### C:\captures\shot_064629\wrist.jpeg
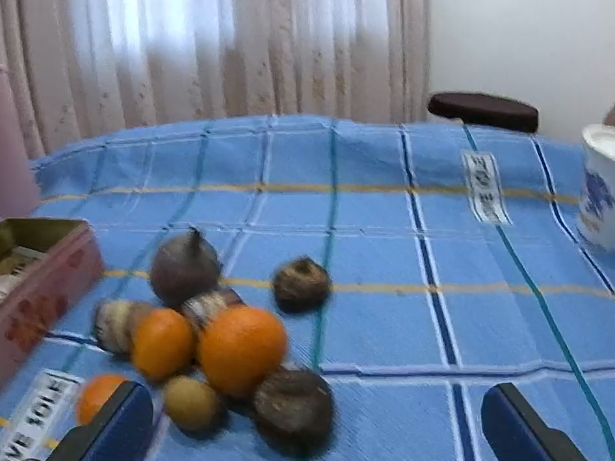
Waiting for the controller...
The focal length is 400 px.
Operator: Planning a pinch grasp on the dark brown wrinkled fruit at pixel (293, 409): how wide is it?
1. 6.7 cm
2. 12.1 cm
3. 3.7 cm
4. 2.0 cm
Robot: 3. 3.7 cm
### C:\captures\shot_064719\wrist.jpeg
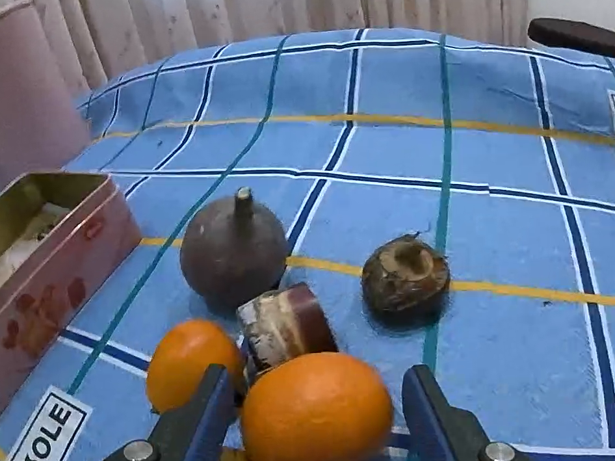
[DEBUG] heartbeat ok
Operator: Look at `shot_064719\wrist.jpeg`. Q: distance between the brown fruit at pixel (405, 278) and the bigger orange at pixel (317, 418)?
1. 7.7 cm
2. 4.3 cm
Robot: 1. 7.7 cm
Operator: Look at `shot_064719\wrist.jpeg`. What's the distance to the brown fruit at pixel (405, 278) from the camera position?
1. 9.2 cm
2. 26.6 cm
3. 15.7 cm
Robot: 3. 15.7 cm
